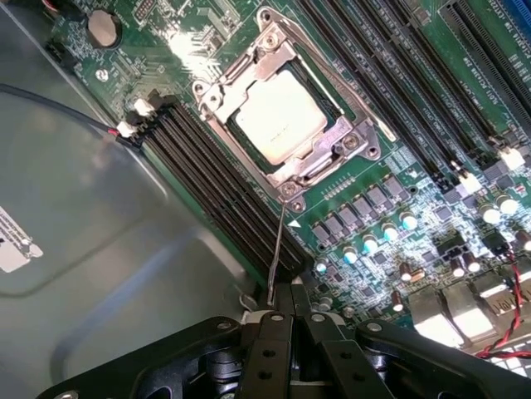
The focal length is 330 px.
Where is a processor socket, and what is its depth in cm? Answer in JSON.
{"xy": [292, 120], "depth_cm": 18.6}
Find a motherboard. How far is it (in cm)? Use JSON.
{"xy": [369, 120], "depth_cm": 17.6}
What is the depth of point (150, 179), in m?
0.224
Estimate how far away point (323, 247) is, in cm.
21.8
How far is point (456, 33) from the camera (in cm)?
15.7
